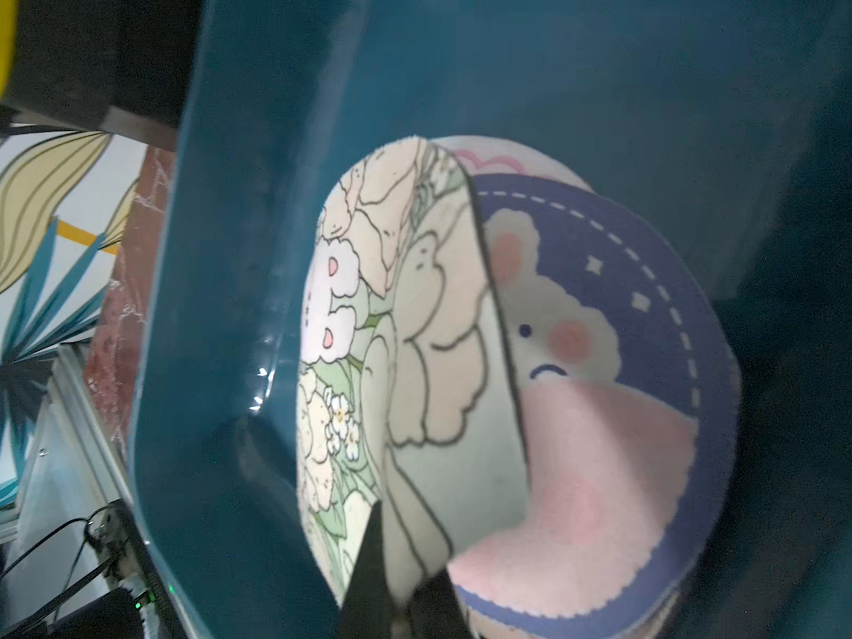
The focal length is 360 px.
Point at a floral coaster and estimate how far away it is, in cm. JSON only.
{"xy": [426, 342], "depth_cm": 6.6}
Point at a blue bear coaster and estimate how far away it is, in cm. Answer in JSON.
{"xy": [614, 332], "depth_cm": 12.4}
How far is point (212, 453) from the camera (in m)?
0.231
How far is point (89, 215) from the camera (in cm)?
39.7
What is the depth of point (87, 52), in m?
0.135
